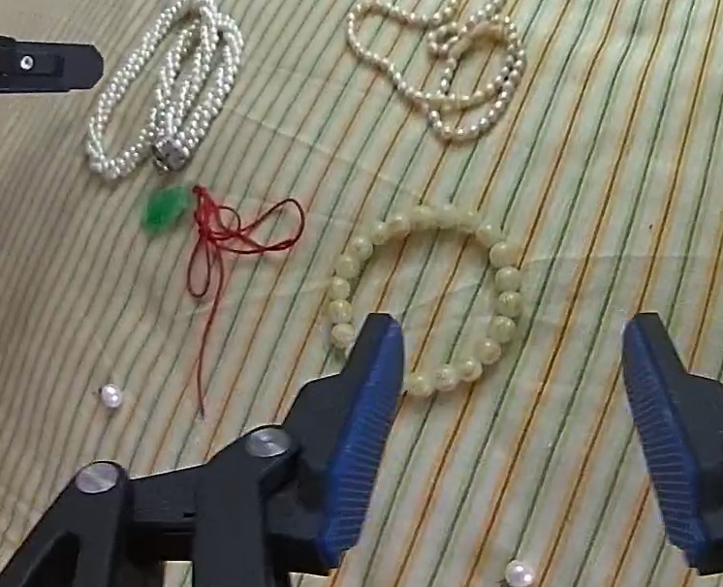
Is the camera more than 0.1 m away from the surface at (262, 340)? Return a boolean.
True
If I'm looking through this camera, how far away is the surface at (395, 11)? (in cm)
That's 21 cm.
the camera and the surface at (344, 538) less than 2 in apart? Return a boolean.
False
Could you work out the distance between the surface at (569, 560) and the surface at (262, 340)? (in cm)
Roughly 11 cm.
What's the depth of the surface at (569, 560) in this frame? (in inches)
6 in from the camera.
